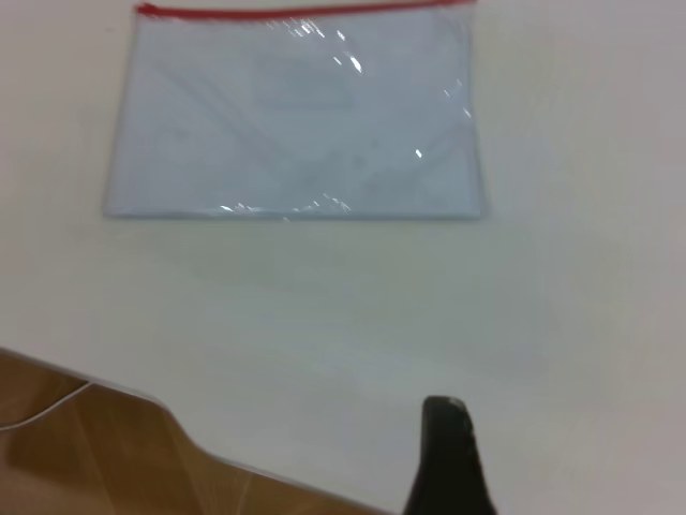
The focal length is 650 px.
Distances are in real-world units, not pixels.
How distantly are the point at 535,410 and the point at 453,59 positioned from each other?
0.342m

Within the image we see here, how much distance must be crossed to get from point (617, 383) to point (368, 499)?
208 mm

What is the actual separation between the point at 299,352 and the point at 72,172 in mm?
252

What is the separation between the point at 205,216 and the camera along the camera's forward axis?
1.777 feet

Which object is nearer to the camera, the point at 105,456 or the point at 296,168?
the point at 296,168

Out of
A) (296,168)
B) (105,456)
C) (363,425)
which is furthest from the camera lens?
(105,456)

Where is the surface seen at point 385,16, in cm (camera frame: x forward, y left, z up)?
(65.4, -4.8, 24.6)

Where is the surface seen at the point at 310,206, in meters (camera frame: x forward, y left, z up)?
(0.551, 0.023, 0.048)

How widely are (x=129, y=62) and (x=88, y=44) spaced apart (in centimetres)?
4.6

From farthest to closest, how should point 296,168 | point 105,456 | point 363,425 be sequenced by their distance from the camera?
point 105,456 > point 296,168 > point 363,425

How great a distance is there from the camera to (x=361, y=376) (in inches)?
19.12

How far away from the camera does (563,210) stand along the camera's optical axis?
56.1cm

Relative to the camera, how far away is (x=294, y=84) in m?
0.610

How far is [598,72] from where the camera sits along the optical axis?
0.635 metres

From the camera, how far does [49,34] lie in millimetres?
624

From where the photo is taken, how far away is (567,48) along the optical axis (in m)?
0.648

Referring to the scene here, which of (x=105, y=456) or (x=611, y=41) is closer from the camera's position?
(x=611, y=41)

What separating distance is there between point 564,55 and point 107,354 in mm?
502

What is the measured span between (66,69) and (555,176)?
45.3 cm

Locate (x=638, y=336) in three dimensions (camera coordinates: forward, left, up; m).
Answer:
(0.512, -0.234, -0.057)

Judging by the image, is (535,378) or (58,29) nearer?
(535,378)

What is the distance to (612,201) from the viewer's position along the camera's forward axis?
1.864 ft

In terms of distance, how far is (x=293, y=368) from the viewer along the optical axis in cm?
48.6
